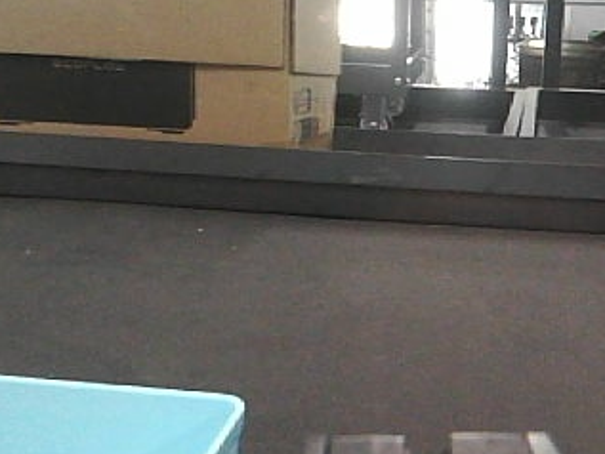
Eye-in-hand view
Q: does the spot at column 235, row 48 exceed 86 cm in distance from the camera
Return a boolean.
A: True
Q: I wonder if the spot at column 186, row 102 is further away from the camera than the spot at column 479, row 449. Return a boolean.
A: True
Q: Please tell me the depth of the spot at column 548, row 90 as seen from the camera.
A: 181.2 cm
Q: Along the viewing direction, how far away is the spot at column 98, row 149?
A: 109.7 cm
